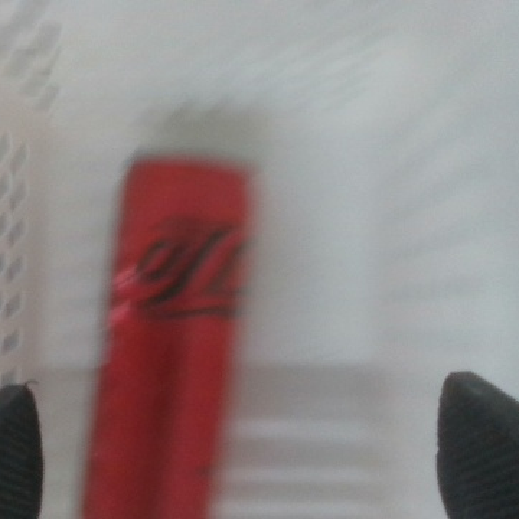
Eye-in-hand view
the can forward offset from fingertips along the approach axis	104 millimeters
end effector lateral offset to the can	19 millimeters to the left
